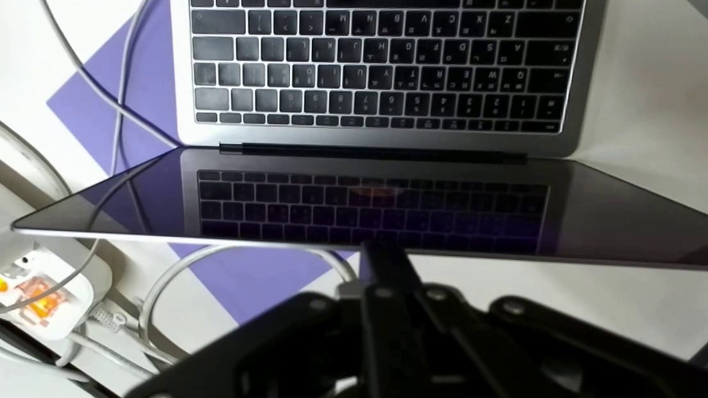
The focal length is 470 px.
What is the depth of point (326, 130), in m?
0.363
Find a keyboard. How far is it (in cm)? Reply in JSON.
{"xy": [447, 60], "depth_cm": 33.9}
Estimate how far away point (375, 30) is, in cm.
33.7
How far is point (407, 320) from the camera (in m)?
0.111
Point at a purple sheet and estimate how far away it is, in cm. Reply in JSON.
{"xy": [253, 278], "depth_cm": 42.3}
